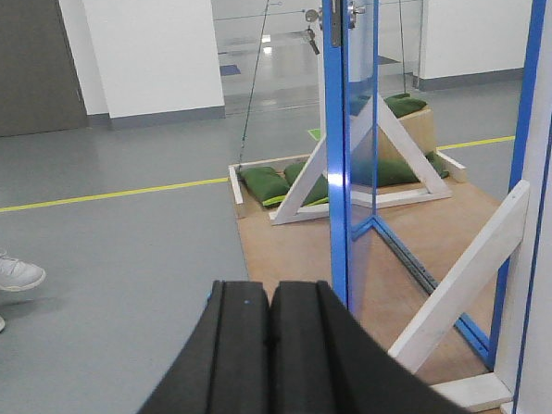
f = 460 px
The wooden platform at pixel column 289, row 246 is how far from the camera, in m?
=> 1.95
I want to know how far the blue door at pixel column 337, row 144 is from the camera. (Unit: m)
=> 1.07
So is the spot at column 34, row 245 further from the camera than 1m, would you say?
=> yes
